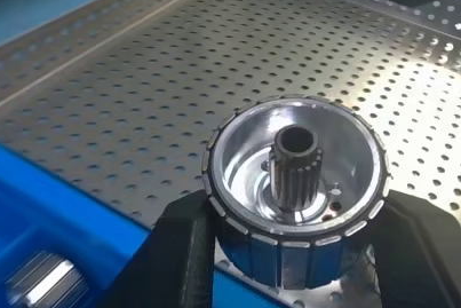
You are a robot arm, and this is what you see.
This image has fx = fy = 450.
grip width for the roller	3.5 cm
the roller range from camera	8.8 cm
